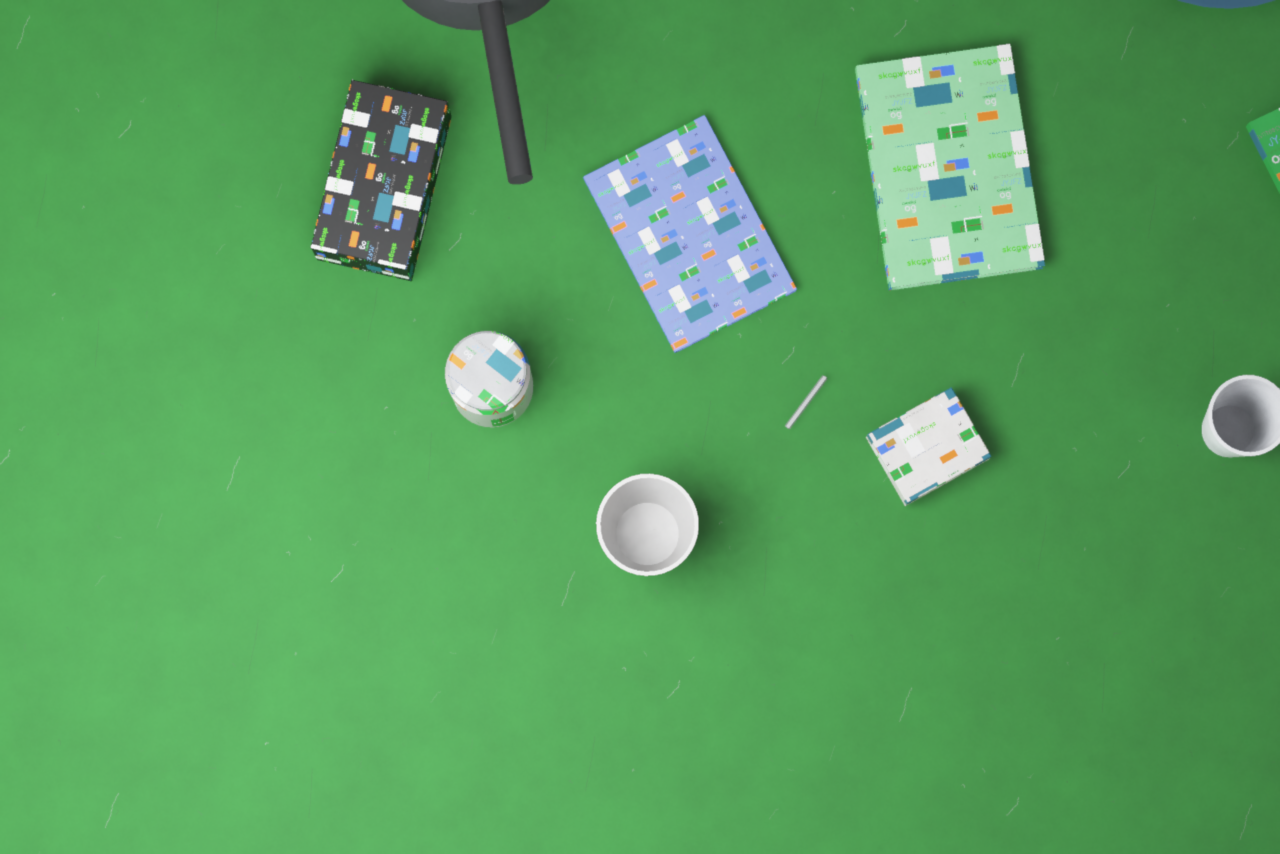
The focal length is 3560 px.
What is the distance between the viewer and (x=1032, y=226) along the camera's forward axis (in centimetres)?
319.9

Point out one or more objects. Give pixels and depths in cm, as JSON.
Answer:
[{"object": "cup", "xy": [1243, 417], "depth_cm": 319.1}]

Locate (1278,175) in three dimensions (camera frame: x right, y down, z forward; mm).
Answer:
(575, -226, 3204)

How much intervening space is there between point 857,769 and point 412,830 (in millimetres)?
398

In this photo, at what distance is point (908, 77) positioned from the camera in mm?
3216

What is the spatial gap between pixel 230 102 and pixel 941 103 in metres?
0.644

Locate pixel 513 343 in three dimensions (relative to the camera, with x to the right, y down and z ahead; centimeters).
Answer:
(-11.0, -7.2, 308.9)

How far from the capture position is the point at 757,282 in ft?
10.502

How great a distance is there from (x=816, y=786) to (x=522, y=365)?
0.458 metres

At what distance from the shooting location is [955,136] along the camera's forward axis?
3209mm

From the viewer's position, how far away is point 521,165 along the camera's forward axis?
3.077 metres

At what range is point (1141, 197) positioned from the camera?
10.563 ft

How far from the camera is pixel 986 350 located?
3203 mm

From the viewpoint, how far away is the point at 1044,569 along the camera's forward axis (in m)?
3.178

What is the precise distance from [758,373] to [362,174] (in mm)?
396
